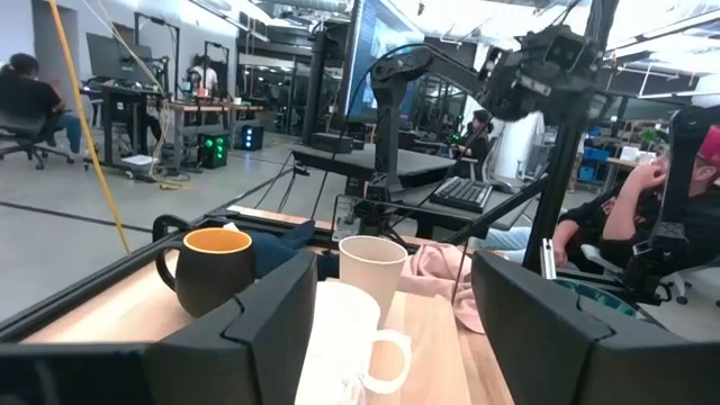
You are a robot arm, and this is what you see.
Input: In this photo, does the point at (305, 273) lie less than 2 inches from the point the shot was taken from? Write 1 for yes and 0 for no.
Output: 0
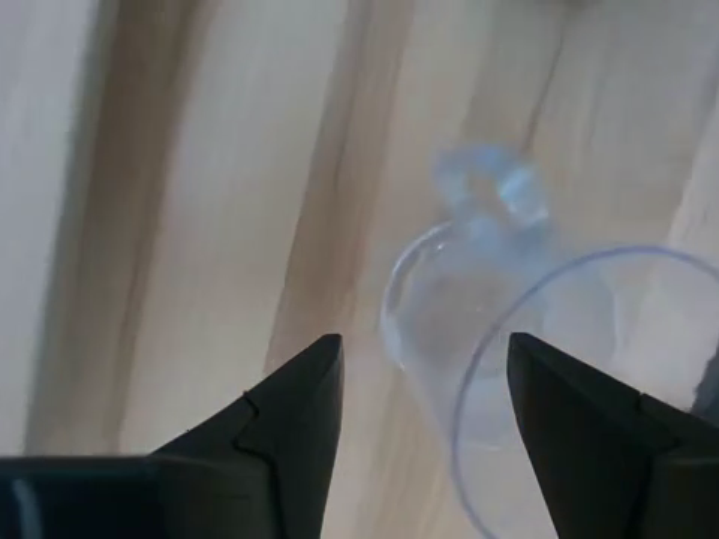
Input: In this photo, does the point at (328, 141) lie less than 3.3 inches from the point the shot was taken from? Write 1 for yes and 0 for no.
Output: 0
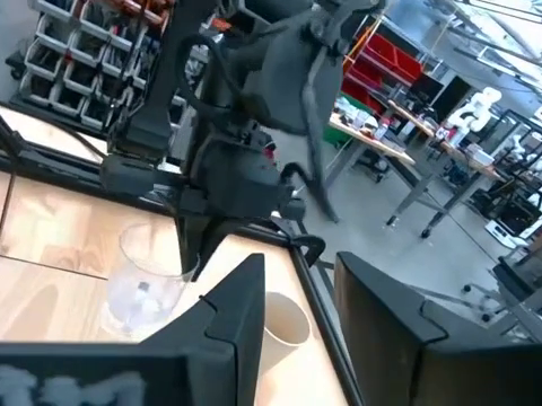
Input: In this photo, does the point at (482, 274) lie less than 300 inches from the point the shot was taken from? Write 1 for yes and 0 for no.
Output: 1
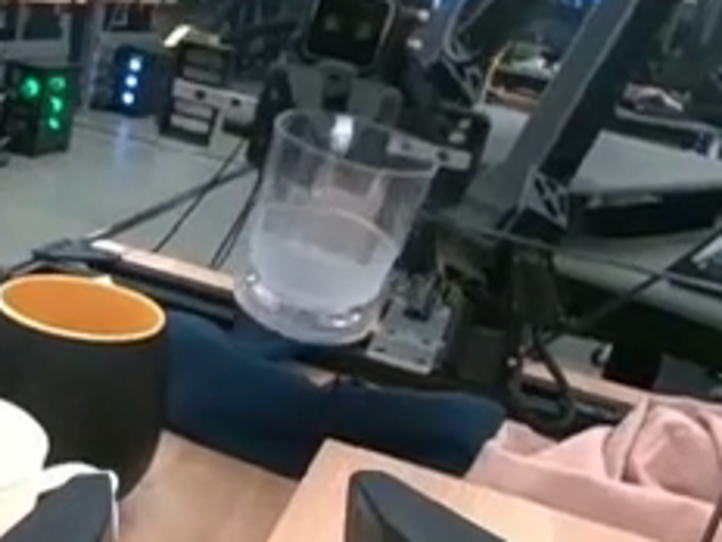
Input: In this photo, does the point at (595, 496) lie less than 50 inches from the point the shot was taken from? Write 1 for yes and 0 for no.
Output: 1
